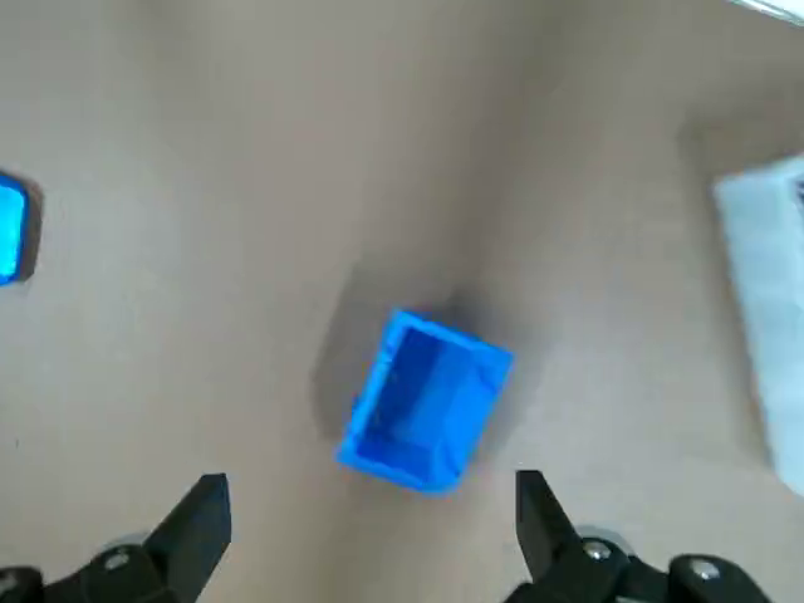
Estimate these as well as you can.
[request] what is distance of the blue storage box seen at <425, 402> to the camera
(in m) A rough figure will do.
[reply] ~0.52 metres.
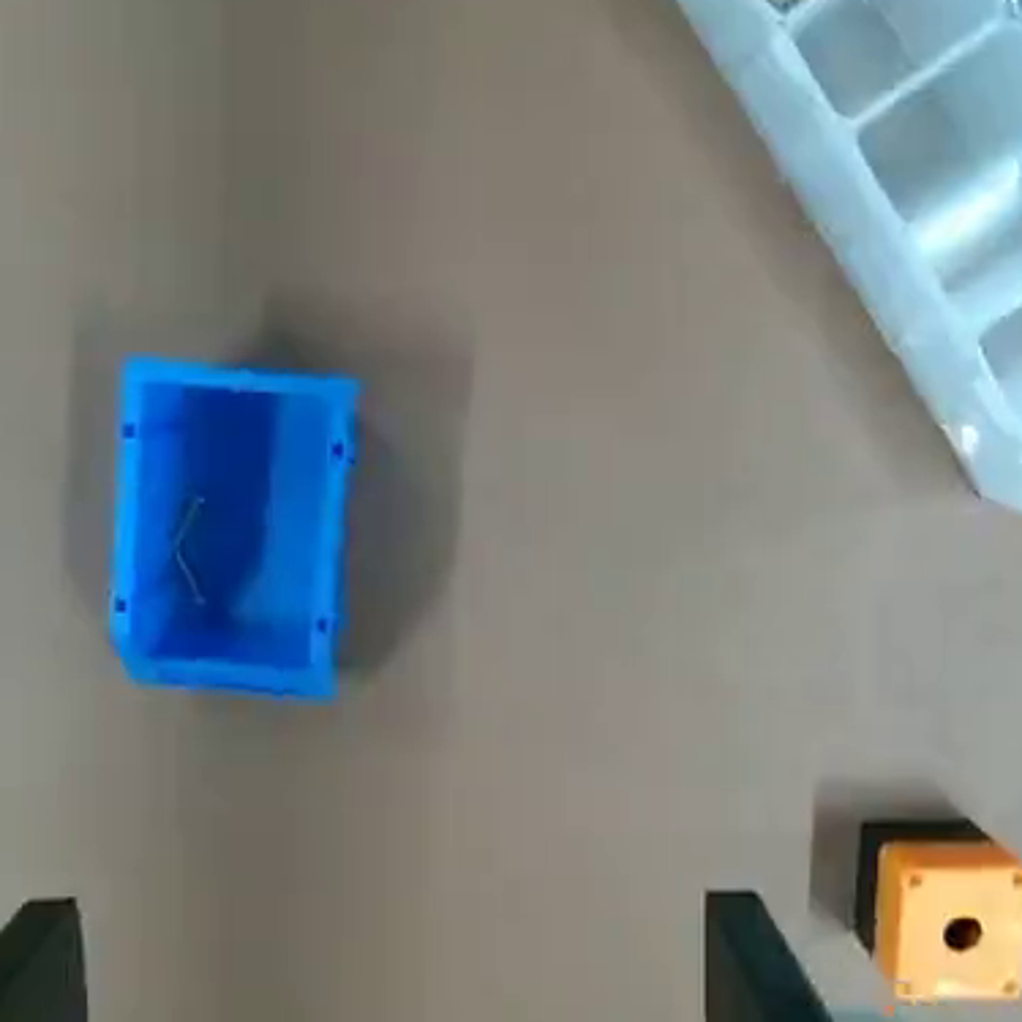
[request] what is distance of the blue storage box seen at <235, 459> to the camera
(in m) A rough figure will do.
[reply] ~0.60 metres.
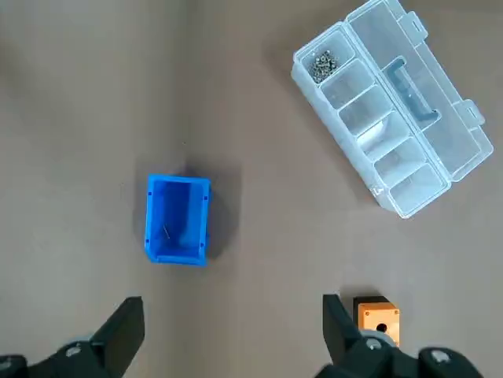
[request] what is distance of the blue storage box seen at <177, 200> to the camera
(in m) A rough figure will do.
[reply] ~0.64 metres.
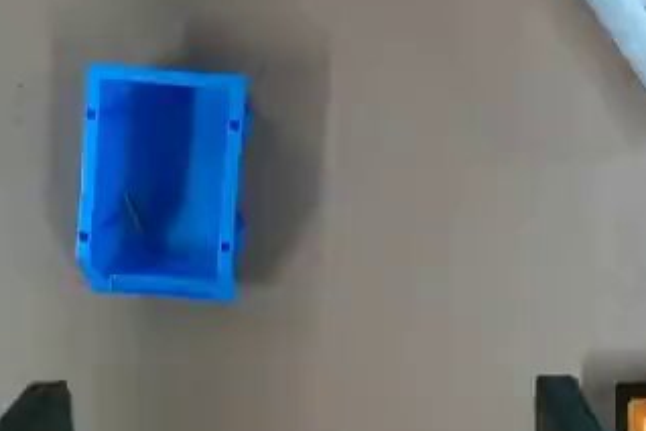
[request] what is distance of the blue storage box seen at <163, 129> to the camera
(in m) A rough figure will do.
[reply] ~0.64 metres.
